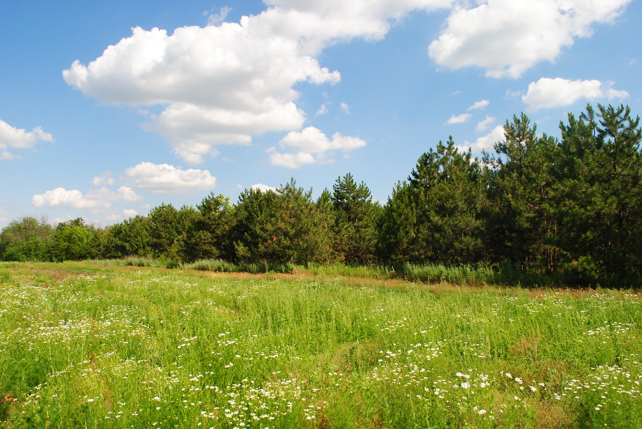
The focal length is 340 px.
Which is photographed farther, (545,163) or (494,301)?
(545,163)

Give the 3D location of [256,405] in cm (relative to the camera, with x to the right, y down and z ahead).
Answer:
(-77, 226, 402)

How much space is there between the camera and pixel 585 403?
13.4 ft

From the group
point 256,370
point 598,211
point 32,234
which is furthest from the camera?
point 32,234

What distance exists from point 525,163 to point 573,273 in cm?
826

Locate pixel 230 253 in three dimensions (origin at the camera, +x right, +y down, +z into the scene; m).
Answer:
(-9.25, 4.02, 34.88)

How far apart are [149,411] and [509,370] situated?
5.01 metres

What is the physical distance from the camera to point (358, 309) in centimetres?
868

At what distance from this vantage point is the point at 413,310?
28.1 feet

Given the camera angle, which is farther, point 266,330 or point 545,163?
point 545,163

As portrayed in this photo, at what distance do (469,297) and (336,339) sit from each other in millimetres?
6426

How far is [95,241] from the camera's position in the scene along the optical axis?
192 feet

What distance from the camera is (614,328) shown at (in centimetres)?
673

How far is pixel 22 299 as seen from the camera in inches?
361

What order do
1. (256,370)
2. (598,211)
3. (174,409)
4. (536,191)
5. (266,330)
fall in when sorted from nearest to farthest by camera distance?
(174,409) → (256,370) → (266,330) → (598,211) → (536,191)

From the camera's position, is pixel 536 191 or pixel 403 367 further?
pixel 536 191

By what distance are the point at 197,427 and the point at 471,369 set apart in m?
3.63

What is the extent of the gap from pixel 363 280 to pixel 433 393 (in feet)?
46.9

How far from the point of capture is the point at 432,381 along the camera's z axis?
4.67m

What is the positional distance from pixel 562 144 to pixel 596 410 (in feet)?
73.5

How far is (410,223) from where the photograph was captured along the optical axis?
858 inches

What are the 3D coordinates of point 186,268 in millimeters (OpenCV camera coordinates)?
(-12045, 4818, 30531)

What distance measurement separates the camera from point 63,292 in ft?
34.5
